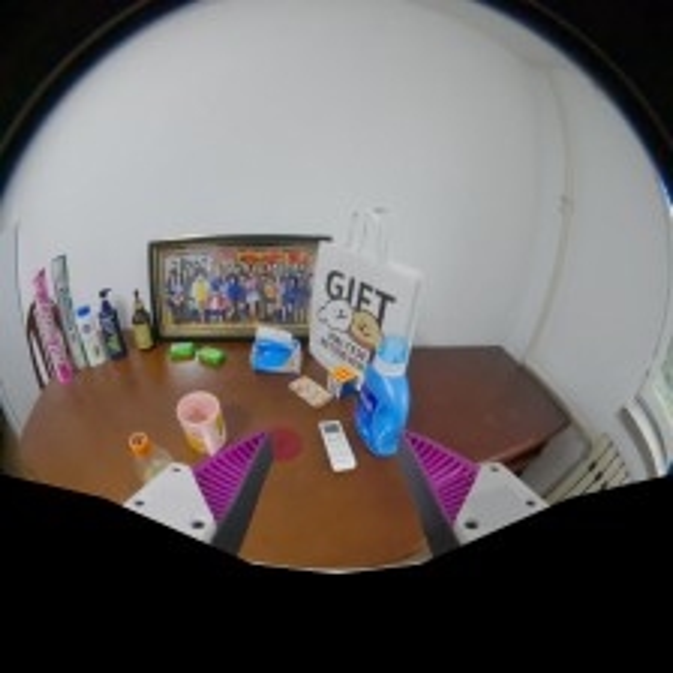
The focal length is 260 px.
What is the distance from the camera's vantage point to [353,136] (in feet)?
2.253

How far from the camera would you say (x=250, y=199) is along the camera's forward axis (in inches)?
29.03

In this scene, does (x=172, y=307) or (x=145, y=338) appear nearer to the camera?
(x=145, y=338)

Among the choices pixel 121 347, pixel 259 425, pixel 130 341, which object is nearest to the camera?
pixel 259 425

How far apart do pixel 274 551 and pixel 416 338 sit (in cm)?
96.2

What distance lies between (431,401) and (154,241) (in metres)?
1.044

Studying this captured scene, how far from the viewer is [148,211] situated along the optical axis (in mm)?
654

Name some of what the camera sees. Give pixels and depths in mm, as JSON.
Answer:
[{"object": "gift bag", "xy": [365, 301], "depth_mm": 626}]

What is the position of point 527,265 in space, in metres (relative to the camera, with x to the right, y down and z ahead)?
(0.969, -0.354, 1.047)

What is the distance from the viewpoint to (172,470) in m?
0.084

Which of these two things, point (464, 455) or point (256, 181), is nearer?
point (464, 455)

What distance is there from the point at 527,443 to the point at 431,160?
3.411ft

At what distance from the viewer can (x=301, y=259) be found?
2.712ft

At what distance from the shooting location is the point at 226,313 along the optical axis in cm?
82.3

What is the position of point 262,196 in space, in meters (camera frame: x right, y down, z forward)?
(-0.244, -0.447, 0.741)

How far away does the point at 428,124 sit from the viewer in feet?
2.244

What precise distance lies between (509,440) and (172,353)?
1104mm

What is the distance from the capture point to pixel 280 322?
88.1 centimetres
